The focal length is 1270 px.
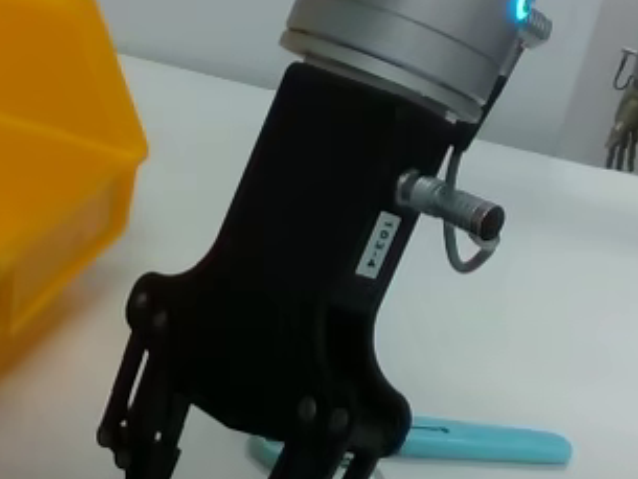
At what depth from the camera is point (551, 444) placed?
484 mm

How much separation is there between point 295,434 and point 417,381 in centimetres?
21.2

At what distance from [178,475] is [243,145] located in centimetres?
33.6

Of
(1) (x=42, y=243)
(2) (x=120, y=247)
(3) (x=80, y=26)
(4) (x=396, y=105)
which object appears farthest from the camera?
(2) (x=120, y=247)

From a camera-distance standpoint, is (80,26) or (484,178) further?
(484,178)

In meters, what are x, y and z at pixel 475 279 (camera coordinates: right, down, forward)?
(0.075, 0.019, 0.625)

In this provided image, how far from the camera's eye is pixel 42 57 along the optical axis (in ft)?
1.683

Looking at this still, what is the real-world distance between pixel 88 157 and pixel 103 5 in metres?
0.371

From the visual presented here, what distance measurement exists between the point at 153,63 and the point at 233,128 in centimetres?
11.5

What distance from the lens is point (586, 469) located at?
486mm

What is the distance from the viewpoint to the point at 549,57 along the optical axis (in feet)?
2.725

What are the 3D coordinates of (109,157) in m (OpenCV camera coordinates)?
(-0.085, -0.033, 0.511)

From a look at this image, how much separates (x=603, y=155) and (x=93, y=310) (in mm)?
2123

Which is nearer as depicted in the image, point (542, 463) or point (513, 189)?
point (542, 463)

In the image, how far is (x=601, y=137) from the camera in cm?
254.0

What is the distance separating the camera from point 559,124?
2.778ft

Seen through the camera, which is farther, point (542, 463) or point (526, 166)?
point (526, 166)

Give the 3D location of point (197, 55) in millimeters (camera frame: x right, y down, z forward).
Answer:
(-82, -125, 862)

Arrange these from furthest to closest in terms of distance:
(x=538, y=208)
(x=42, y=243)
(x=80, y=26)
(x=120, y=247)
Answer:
(x=538, y=208) → (x=120, y=247) → (x=80, y=26) → (x=42, y=243)

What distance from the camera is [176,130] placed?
732 millimetres

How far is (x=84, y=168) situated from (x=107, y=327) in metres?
0.066

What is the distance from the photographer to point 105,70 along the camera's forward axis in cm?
51.2

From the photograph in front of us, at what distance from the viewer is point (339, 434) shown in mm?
312
